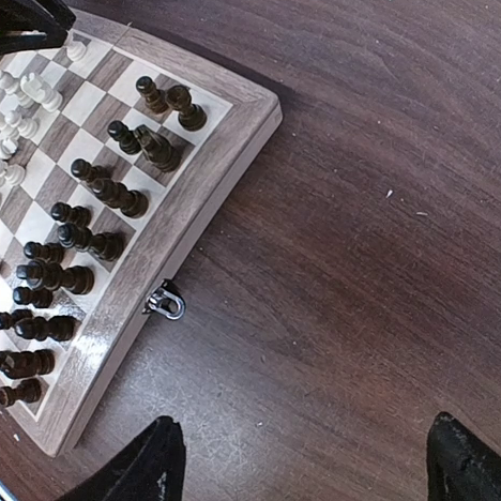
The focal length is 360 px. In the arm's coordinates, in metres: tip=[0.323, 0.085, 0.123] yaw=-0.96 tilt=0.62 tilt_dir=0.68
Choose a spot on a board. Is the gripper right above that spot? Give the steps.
Board: at (95, 85)
Going straight down, the gripper lands at: (313, 374)
Gap right in the picture ≈ -0.150 m
Gap up in the picture ≈ 0.194 m
Picture right, in the arm's axes = (cos(yaw), sin(yaw)) = (cos(-0.96), sin(-0.96)) = (0.574, -0.819)
Picture up, in the arm's axes = (-sin(yaw), cos(yaw)) = (0.819, 0.574)
Move = gap right × picture right + gap up × picture up = -0.150 × (0.574, -0.819) + 0.194 × (0.819, 0.574) = (0.073, 0.234) m
Target = tip + move = (0.323, 0.085) + (0.073, 0.234) = (0.396, 0.319) m
Length of the move = √(0.073² + 0.234²) = 0.245 m
Lined up (within 0.02 m)? 0.245 ≥ 0.02, so no
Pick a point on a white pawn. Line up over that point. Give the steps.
White pawn: at (27, 126)
Going straight down, the gripper lands at: (313, 374)
Gap right in the picture ≈ -0.204 m
Gap up in the picture ≈ 0.165 m
Picture right, in the arm's axes = (cos(yaw), sin(yaw)) = (cos(-0.96), sin(-0.96)) = (0.574, -0.819)
Picture up, in the arm's axes = (-sin(yaw), cos(yaw)) = (0.819, 0.574)
Move = gap right × picture right + gap up × picture up = -0.204 × (0.574, -0.819) + 0.165 × (0.819, 0.574) = (0.018, 0.262) m
Target = tip + move = (0.323, 0.085) + (0.018, 0.262) = (0.341, 0.347) m
Length of the move = √(0.018² + 0.262²) = 0.263 m
Lined up before the move (within 0.02 m)? 0.263 ≥ 0.02, so no
